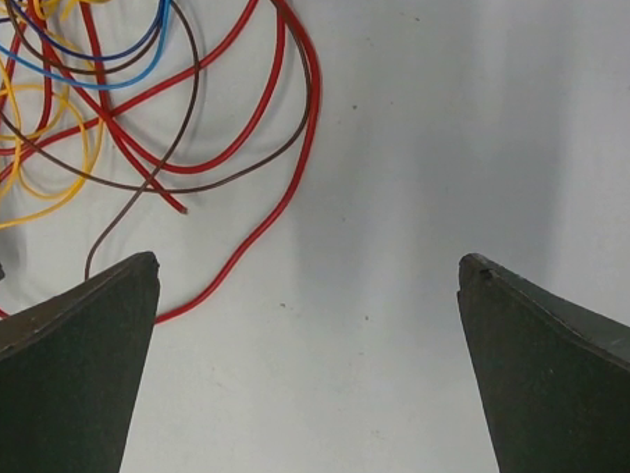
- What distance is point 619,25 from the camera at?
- 6.6 in
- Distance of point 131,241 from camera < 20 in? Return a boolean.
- true
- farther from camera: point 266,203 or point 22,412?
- point 266,203
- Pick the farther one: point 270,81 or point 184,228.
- point 184,228
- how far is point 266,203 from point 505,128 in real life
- 3.8 in
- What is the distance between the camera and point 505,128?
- 7.3 in
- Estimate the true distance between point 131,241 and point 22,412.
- 7.0 in
